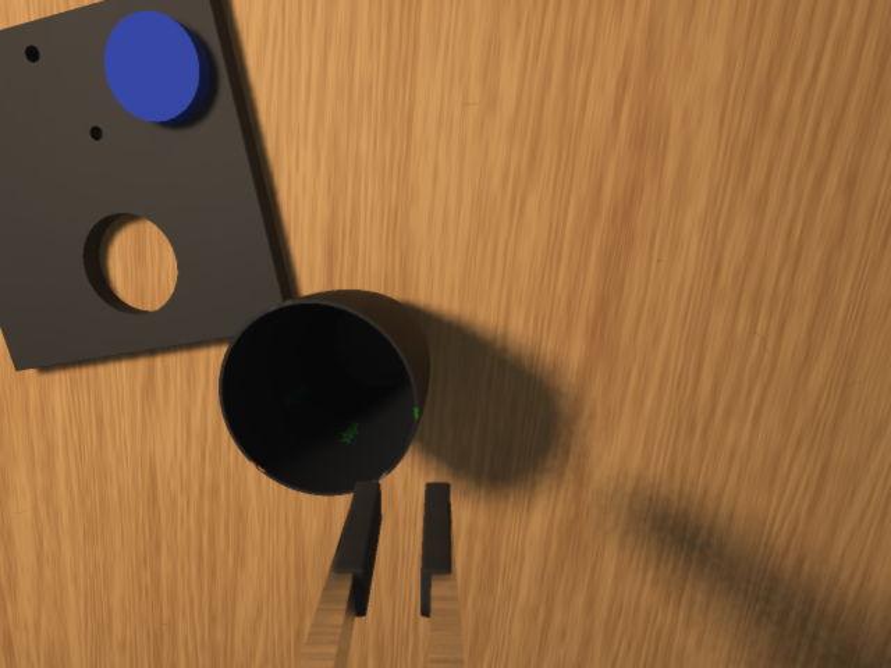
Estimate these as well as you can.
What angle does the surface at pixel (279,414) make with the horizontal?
85°
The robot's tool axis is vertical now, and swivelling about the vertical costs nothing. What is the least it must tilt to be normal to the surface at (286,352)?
81°
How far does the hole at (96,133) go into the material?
0.5 centimeters
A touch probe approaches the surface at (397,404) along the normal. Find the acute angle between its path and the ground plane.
12°
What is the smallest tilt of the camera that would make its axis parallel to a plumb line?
15°
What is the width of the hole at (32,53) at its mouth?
0.7 centimeters
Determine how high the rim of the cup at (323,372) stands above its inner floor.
8.3 centimeters
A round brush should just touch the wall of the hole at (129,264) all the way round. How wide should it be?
5.0 centimeters
